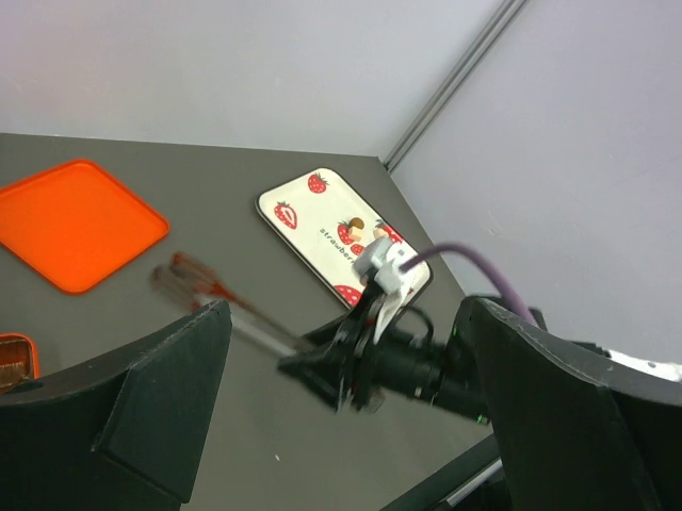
The camera sees the lid at (75, 221) at a depth of fifty-nine centimetres.
The depth of the tray at (304, 218) is eighty-three centimetres.
Seen from the camera, pixel (141, 491) lies at a depth of nine centimetres.
Between pixel (457, 19) and pixel (161, 463), the nearer to the camera turns out to be pixel (161, 463).
